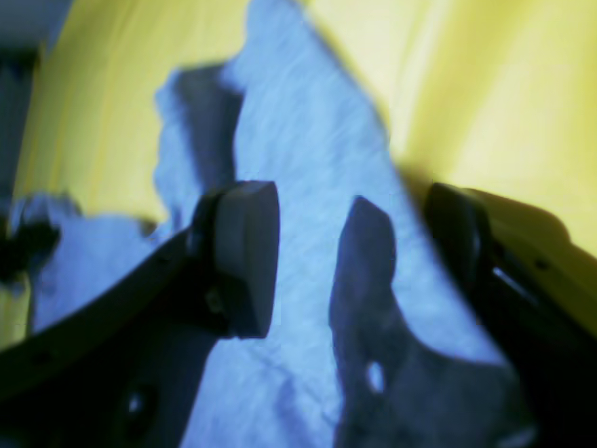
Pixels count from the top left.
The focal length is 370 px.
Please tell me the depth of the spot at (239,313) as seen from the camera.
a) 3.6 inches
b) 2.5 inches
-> a
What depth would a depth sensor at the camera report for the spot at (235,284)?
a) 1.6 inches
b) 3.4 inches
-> b
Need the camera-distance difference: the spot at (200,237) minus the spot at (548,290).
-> 0.9 inches
